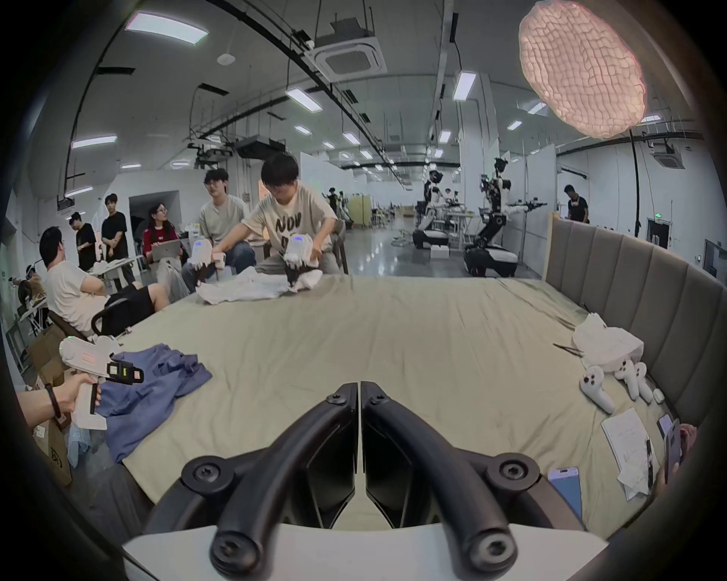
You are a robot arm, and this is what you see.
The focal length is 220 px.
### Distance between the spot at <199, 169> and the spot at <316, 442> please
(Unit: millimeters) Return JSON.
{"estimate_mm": 8390}

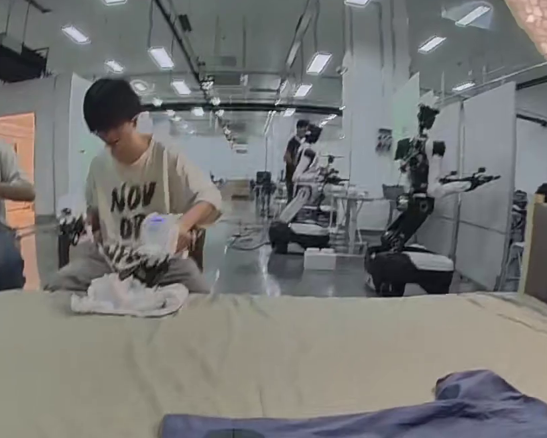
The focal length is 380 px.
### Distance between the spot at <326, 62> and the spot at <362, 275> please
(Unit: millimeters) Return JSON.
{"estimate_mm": 5233}

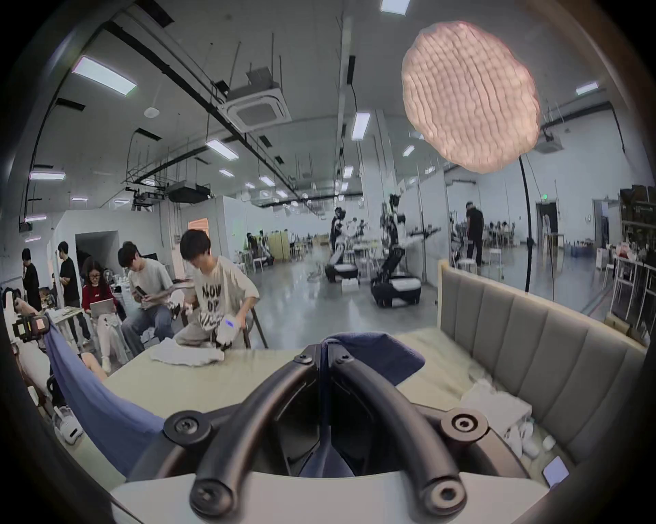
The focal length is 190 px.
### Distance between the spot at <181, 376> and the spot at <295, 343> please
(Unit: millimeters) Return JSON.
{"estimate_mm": 1349}

